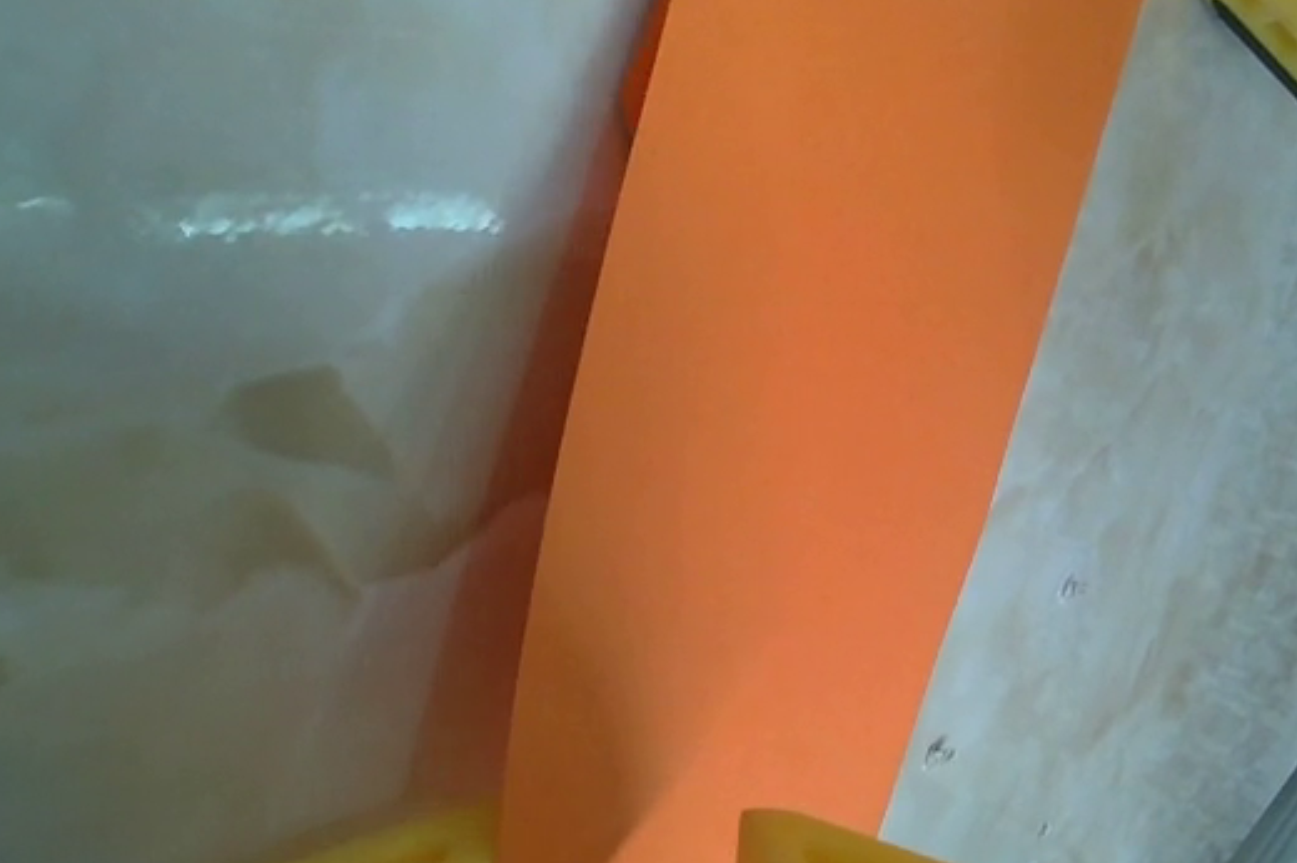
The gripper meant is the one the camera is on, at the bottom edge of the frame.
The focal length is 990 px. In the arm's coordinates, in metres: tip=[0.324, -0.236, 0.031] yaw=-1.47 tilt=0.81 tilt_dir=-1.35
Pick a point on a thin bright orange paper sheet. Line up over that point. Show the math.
Thin bright orange paper sheet: pixel (891, 61)
Going straight down, the gripper lands at: (539, 790)
Gap right in the picture ≈ 0.056 m
Gap up in the picture ≈ 0.072 m
Picture right, in the arm's axes = (cos(yaw), sin(yaw)) = (cos(-1.47), sin(-1.47)) = (0.101, -0.995)
Picture up, in the arm's axes = (-sin(yaw), cos(yaw)) = (0.995, 0.101)
Move = gap right * picture right + gap up * picture up = 0.056 * (0.101, -0.995) + 0.072 * (0.995, 0.101) = (0.077, -0.048) m
Goal = tip + move = (0.324, -0.236) + (0.077, -0.048) = (0.401, -0.284) m
Length of the move = sqrt(0.077^2 + (-0.048)^2) = 0.091 m
Lined up to begin with (within 0.02 m)? 0.091 >= 0.02, so no
